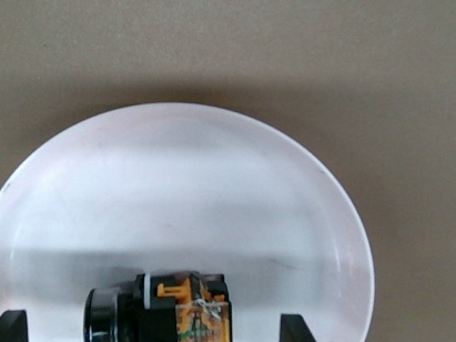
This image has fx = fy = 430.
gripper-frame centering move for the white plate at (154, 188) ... Left 3 millimetres / up 45 millimetres.
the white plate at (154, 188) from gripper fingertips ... 64 millimetres.
